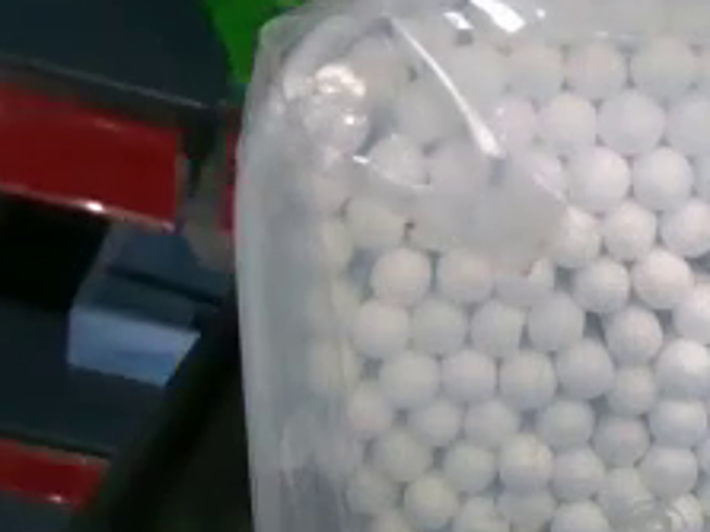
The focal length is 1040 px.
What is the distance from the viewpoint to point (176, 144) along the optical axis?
0.36 metres

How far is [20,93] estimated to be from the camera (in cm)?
36.4

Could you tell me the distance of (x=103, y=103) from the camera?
0.36 m

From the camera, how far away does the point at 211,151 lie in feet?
1.19

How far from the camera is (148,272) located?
730 millimetres

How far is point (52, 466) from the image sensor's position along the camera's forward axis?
73.2 cm

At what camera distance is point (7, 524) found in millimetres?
1059

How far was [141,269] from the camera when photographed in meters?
0.73
